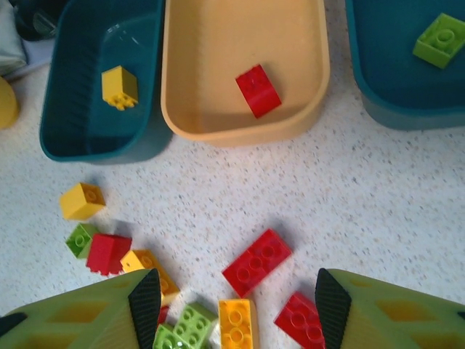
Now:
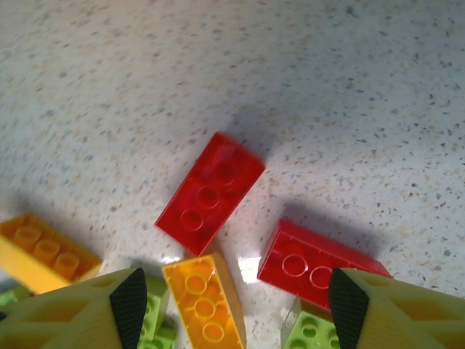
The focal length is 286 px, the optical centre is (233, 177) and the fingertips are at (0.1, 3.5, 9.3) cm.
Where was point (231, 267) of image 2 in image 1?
[259, 316]
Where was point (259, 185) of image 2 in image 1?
[287, 266]
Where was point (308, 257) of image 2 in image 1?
[307, 317]
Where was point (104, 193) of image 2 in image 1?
[195, 248]
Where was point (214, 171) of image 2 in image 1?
[262, 250]
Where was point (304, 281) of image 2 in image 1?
[303, 333]
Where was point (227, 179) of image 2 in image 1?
[268, 256]
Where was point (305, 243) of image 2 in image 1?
[307, 308]
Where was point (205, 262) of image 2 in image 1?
[244, 304]
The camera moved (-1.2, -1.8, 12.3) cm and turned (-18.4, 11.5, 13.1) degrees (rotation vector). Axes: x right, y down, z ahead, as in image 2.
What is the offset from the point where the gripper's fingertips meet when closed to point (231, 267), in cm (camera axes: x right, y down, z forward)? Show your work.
In image 1: (259, 316)
Lens distortion: small
Corrected for the turn = (259, 316) rotated by (18.4, -11.5, -13.1) degrees = (220, 213)
Shift in y = 213 - 267 = -54 px
Pixels from centre = 213 - 177 = 36 px
Depth = (focal length × move down - pixels from centre × move ahead) / shift = (286 × (-1.8) - 36 × 12.3) / (-54) = (-514.8 - 442.8) / (-54) = -957.6 / (-54) = 17.7 cm
Right of the camera = (x - centre x) × depth / focal length = (231 - 233) × 17.7 / 286 = -0.1 cm
Down from the camera = (y - centre y) × depth / focal length = (267 - 177) × 17.7 / 286 = 5.6 cm
From the fingertips = (right, down, depth) - fingertips = (-0.1, 5.6, 17.7) - (0.1, 3.5, 9.3) = (-0.2, 2.1, 8.4) cm
Between the fingers? no
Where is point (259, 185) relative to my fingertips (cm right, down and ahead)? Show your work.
In image 1: (287, 266)
Lens distortion: small, but the point shifts too little to triangulate reliably
Depth ≈ 17.0 cm
Right of the camera = (x - centre x) × depth / focal length = (259 - 233) × 17.0 / 286 = 1.5 cm
Down from the camera = (y - centre y) × depth / focal length = (185 - 177) × 17.0 / 286 = 0.5 cm
From the fingertips = (right, down, depth) - fingertips = (1.5, 0.5, 17.0) - (0.1, 3.5, 9.3) = (1.4, -3.0, 7.7) cm
Between the fingers? no
